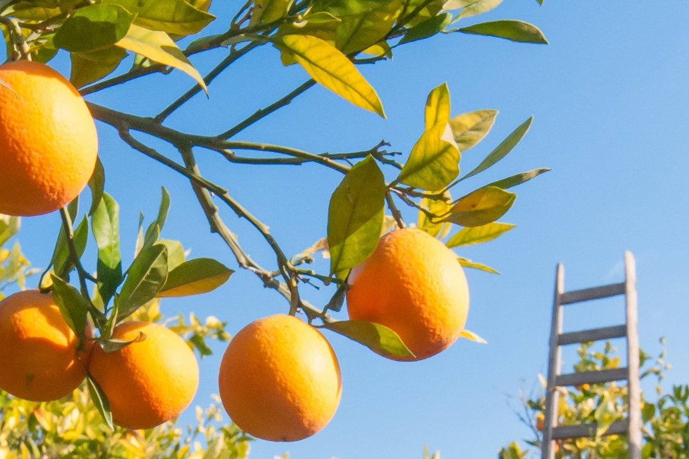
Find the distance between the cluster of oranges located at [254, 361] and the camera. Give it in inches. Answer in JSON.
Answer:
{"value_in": 25.2}
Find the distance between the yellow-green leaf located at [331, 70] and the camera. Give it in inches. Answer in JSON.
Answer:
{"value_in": 23.4}
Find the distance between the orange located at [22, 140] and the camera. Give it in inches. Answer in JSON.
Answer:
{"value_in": 21.2}
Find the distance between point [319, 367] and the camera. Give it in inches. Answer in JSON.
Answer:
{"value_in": 25.5}
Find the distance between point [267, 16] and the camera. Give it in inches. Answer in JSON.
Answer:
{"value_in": 24.5}
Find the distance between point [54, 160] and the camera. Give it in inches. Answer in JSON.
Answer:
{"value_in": 21.7}
